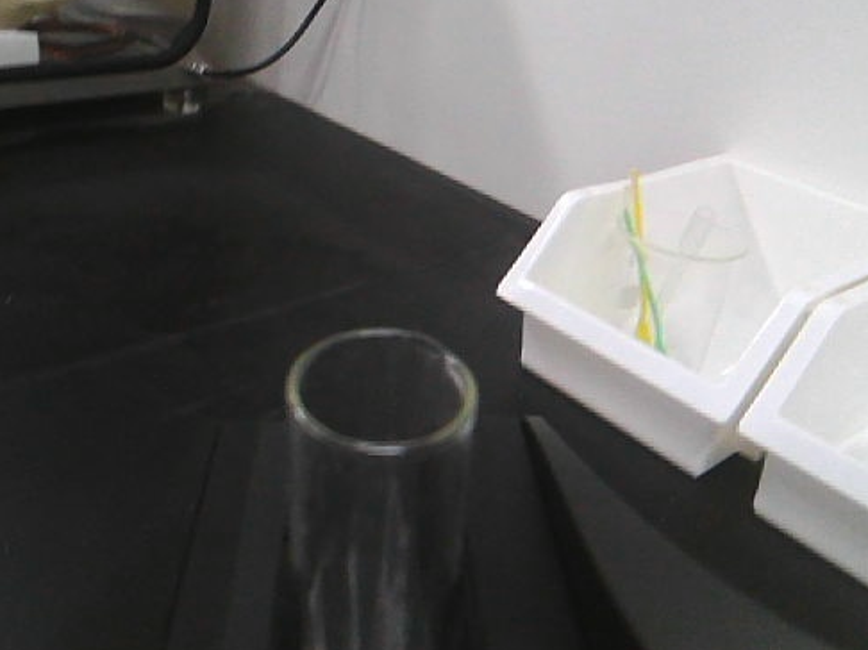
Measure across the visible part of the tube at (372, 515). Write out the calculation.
Actual size ~ 1.8 cm
Edges: (290, 515), (465, 515)
Size in the image = 465 - 290 = 175 px
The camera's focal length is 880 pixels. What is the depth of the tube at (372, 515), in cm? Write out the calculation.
Depth = focal length * actual size / size in the image = 880 * 1.8 / 175 = 9.1 cm
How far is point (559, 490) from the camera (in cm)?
9.4
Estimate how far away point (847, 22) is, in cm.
59.2
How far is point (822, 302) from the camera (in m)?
0.455
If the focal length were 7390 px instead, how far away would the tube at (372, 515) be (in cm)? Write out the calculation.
Depth = focal length * actual size / size in the image = 7390 * 1.8 / 175 = 76.0 cm
